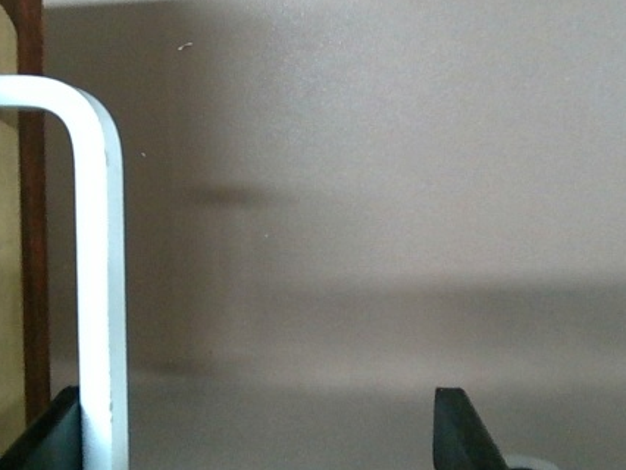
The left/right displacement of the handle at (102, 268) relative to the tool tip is 0.037 metres left.
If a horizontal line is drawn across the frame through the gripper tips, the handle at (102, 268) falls above it.
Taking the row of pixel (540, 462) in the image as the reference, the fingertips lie above it.
